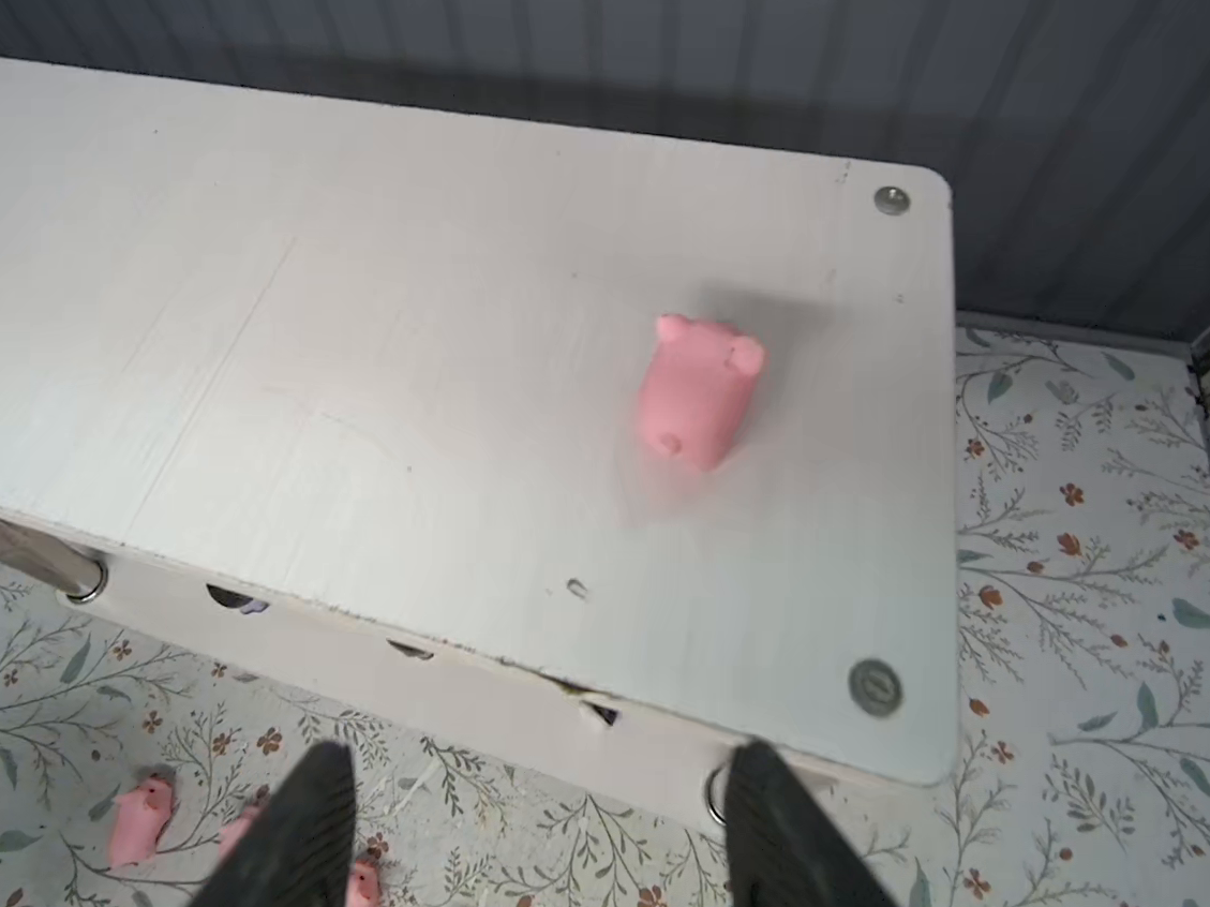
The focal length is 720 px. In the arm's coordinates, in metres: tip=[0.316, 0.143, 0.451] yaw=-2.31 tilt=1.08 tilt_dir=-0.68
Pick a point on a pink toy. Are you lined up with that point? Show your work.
Pink toy: at (703, 367)
Spot straight below the gripper: (606, 882)
Error right in the picture ≈ 0.042 m
Error up in the picture ≈ 0.103 m
Picture right, in the arm's axes = (cos(yaw), sin(yaw)) = (cos(-2.31), sin(-2.31)) = (-0.674, -0.739)
Picture up, in the arm's axes = (-sin(yaw), cos(yaw)) = (0.739, -0.674)
Move = error right × picture right + error up × picture up = 0.042 × (-0.674, -0.739) + 0.103 × (0.739, -0.674) = (0.048, -0.100) m
New position = tip + move = (0.316, 0.143) + (0.048, -0.100) = (0.364, 0.043) m
Distance to move = √(0.048² + (-0.100)²) = 0.111 m
Lined up (within 0.02 m)? 0.111 ≥ 0.02, so no
